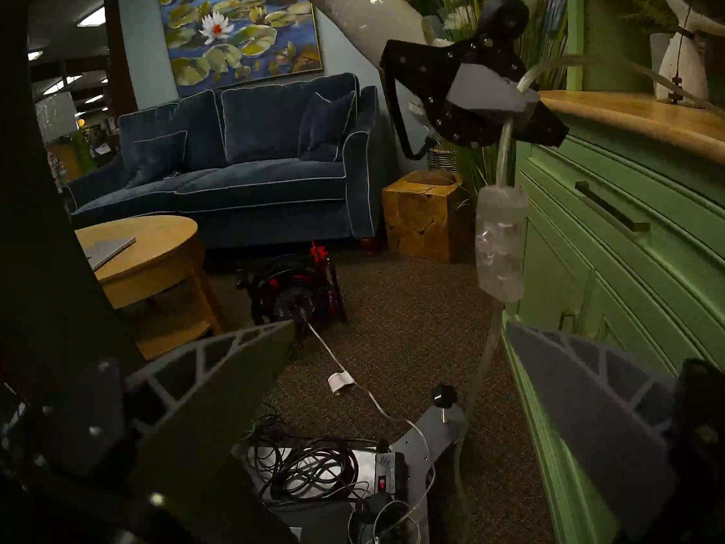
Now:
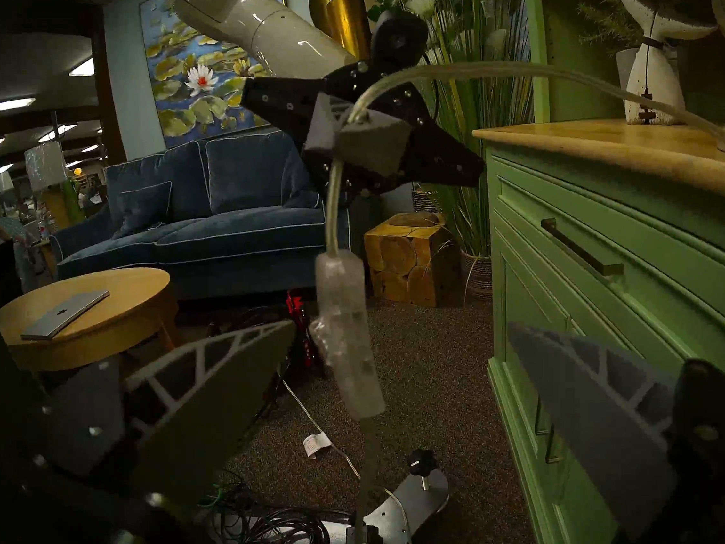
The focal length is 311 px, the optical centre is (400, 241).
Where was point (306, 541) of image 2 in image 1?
[337, 469]
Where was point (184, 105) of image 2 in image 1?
[198, 53]
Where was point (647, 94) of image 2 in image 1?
[677, 79]
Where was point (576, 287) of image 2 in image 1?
[603, 243]
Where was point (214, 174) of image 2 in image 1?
[231, 124]
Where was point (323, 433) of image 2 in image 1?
[346, 371]
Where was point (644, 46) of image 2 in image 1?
[678, 35]
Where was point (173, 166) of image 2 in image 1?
[188, 115]
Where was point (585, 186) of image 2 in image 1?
[623, 154]
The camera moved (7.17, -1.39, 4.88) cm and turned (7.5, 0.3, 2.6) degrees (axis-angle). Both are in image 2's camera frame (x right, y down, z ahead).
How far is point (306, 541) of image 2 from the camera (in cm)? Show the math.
Same point in image 1: (337, 469)
Lens distortion: too large to triangulate
Depth ≈ 52.1 cm
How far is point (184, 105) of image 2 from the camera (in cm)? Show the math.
Same point in image 1: (198, 53)
Lens distortion: too large to triangulate
Depth ≈ 216.2 cm
